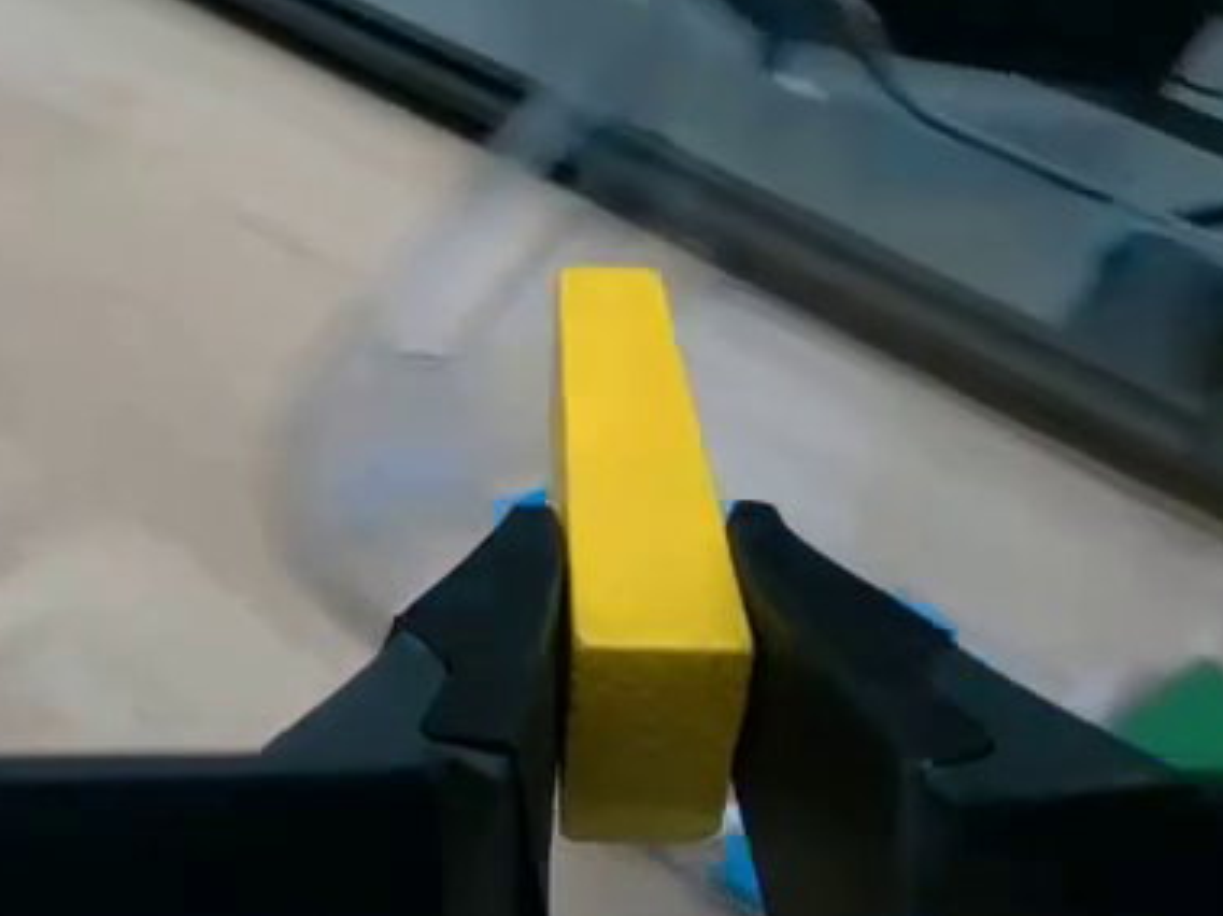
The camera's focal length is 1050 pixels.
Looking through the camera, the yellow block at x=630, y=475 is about 10 cm away.
